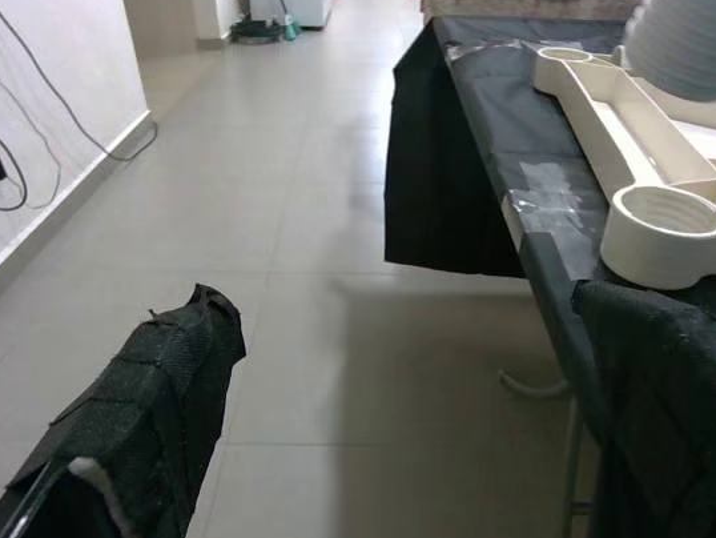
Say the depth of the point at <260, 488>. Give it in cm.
Somewhere near 92.7 centimeters.

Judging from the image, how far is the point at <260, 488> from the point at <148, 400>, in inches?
Just about 37.0 inches.

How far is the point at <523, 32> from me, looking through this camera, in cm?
That's 77.0 centimeters.

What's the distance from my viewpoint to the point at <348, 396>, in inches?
Roughly 42.7 inches from the viewpoint.

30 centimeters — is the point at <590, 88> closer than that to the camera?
no

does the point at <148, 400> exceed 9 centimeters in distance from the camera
no

